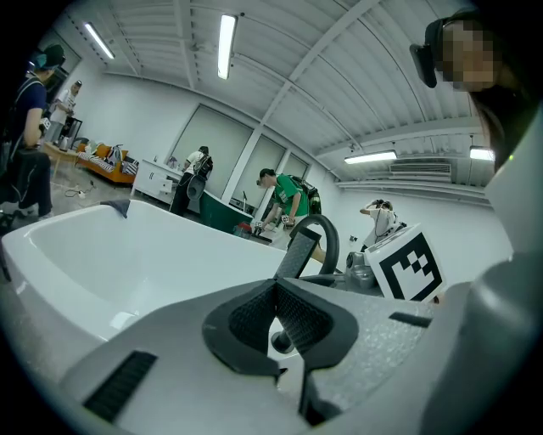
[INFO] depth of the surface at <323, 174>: 3.855 m
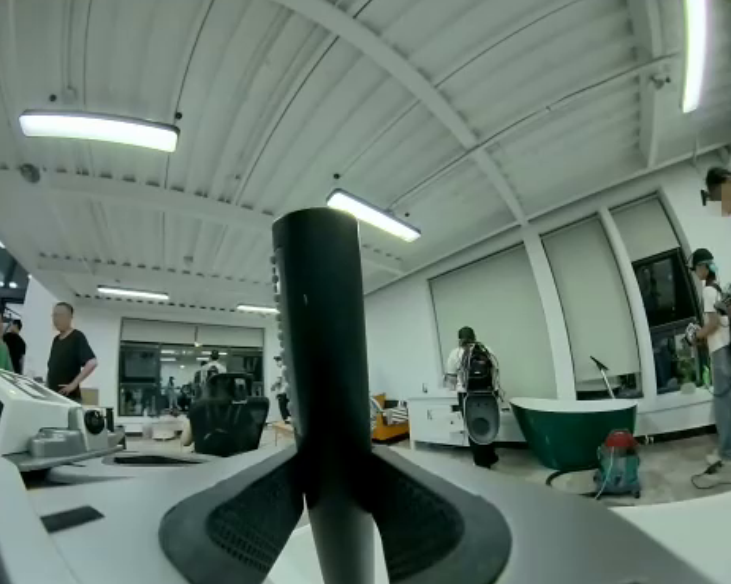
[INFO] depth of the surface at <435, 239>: 3.553 m
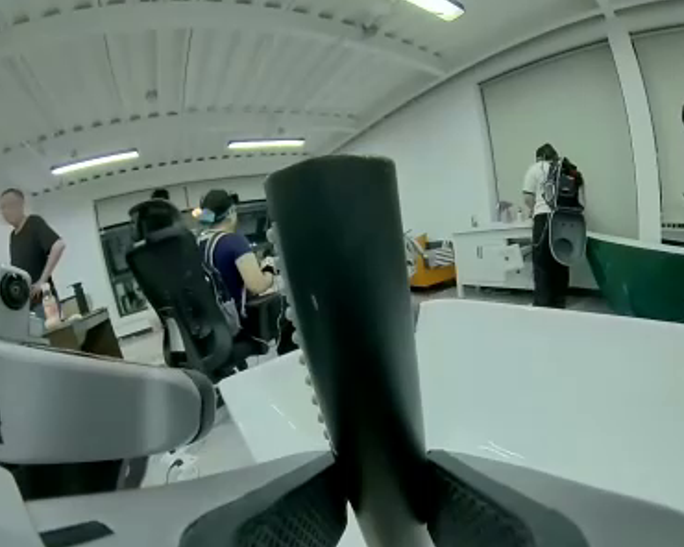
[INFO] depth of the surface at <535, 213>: 2.025 m
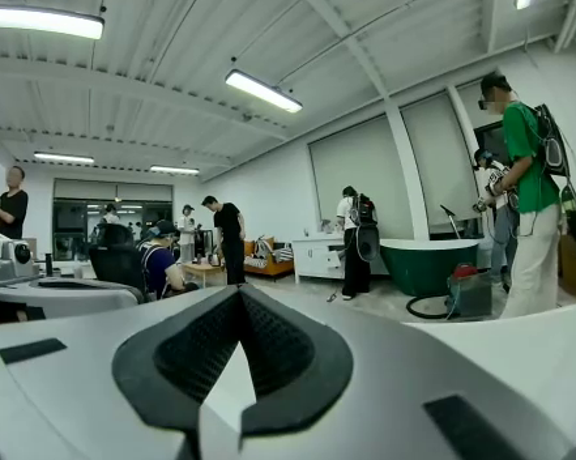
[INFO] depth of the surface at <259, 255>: 4.081 m
